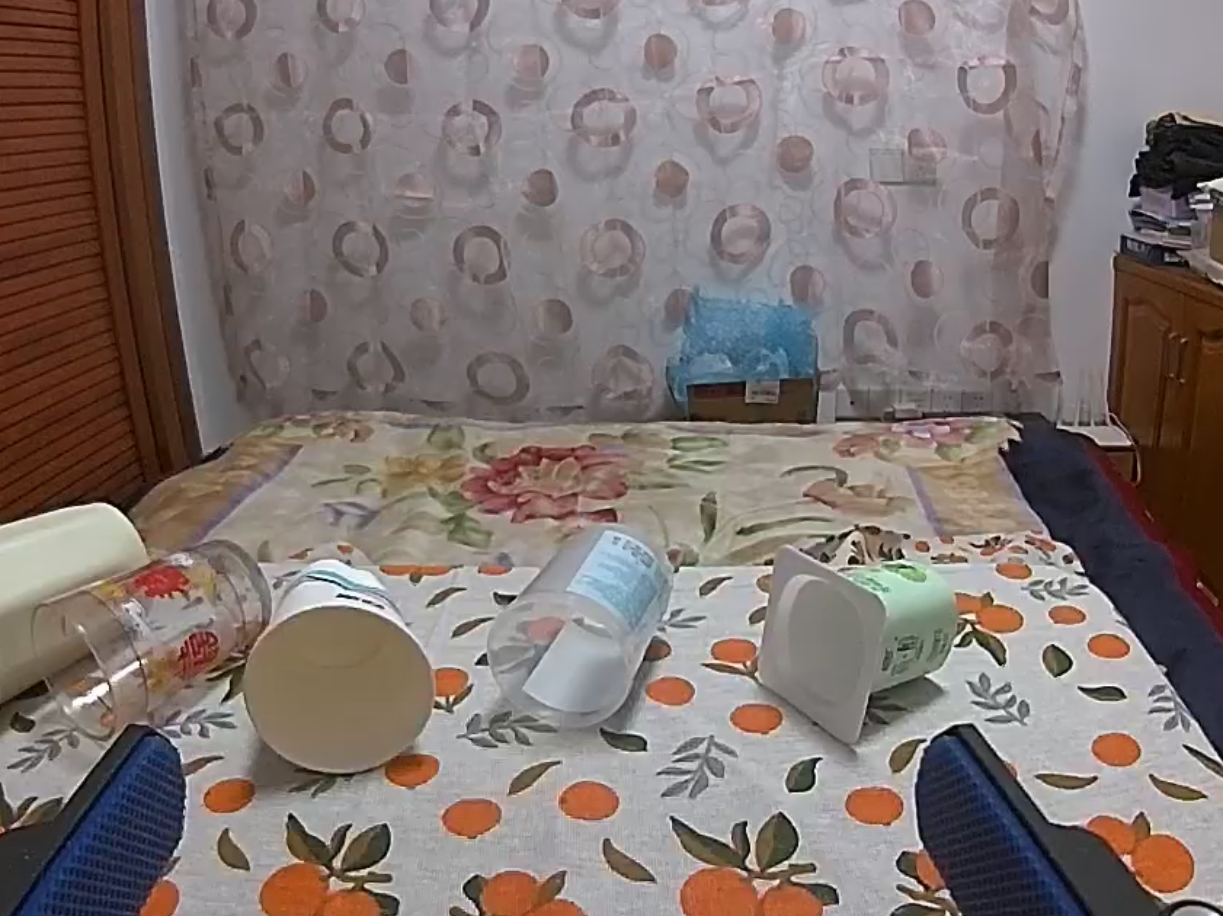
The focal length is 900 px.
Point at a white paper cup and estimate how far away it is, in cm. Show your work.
Pixel: (338, 671)
Opposite edges: (261, 637), (430, 713)
Apparent size = sqrt((430 - 261)^2 + (713 - 637)^2) = 185 px
Physical size ≈ 7.0 cm
Depth = focal length * physical size / apparent size = 900 * 7.0 / 185 = 34.1 cm
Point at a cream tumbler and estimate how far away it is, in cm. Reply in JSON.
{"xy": [3, 612], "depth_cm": 35.2}
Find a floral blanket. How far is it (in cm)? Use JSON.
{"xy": [628, 496], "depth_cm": 130.0}
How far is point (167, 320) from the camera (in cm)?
226.3
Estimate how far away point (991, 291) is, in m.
1.990
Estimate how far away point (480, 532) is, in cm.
122.1
